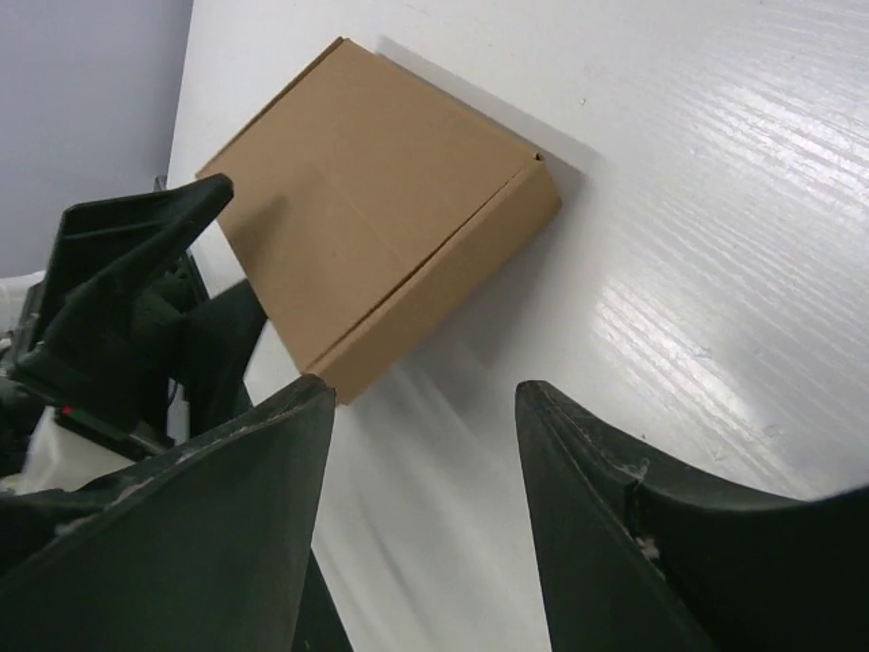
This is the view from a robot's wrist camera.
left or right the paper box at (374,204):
left
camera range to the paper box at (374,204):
250 mm
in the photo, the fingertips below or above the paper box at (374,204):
below
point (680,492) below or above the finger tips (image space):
below
